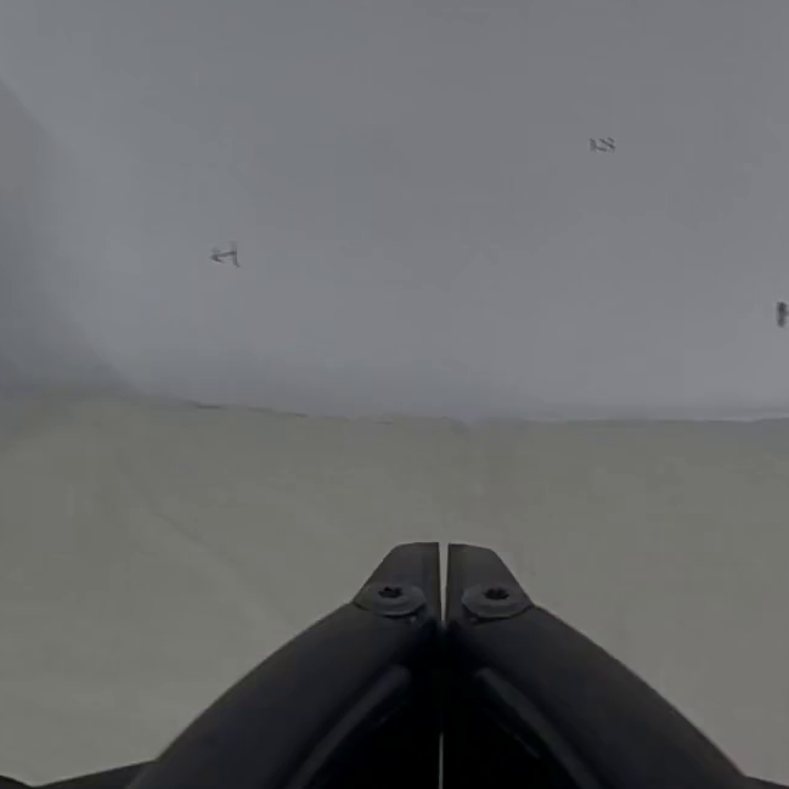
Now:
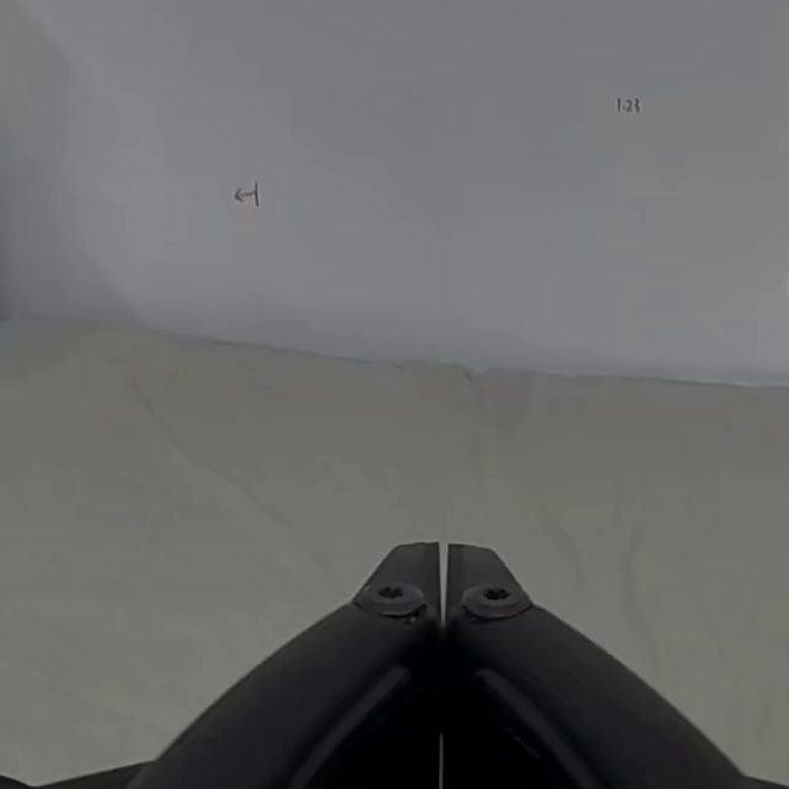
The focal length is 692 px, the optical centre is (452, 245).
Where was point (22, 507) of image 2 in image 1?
[9, 584]
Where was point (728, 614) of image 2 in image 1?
[723, 664]
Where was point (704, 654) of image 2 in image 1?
[698, 708]
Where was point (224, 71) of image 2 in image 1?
[196, 131]
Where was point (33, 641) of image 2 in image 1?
[23, 721]
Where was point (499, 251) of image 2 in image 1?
[480, 299]
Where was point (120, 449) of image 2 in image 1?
[106, 521]
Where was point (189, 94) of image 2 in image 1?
[162, 156]
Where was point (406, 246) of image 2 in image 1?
[387, 299]
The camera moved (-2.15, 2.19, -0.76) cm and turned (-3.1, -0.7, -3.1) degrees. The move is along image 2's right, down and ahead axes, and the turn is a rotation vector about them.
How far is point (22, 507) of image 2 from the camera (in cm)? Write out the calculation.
Match in image 1: (9, 584)
Lens distortion: too large to triangulate
Depth by eye ~ 56.1 cm
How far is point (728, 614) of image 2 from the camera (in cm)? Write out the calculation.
Match in image 1: (723, 664)
Lens distortion: too large to triangulate
Depth by eye ~ 50.9 cm
